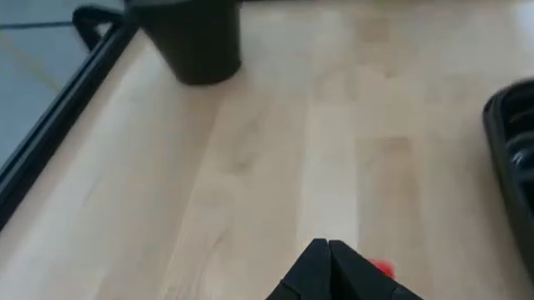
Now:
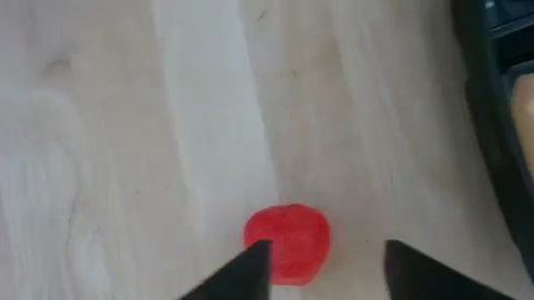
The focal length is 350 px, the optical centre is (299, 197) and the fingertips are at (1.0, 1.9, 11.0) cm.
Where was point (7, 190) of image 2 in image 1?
[185, 223]
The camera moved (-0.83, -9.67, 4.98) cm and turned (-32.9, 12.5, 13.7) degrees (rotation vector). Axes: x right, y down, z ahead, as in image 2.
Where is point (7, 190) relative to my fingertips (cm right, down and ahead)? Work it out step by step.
Same point in image 1: (185, 223)
Lens distortion: small
Corrected for the turn = (185, 223) rotated by (32.9, -12.5, -13.7) degrees = (56, 44)
Disparity in y = 44 - 190 = -146 px
Pixels from centre = 44 - 197 = -153 px
Depth = (focal length * move down - pixels from centre * move ahead) / disparity = (350 * (-9.67) - (-153) * 4.98) / (-146) = (-3384.5 - (-761.94)) / (-146) = -2622.56 / (-146) = 18.0 cm
Right of the camera ≈ -15.3 cm
Down from the camera ≈ -0.3 cm
From the fingertips = (right, down, depth) - fingertips = (-15.3, -0.3, 18.0) - (1.0, 1.9, 11.0) = (-16.3, -2.2, 7.0) cm
Between the fingers? no
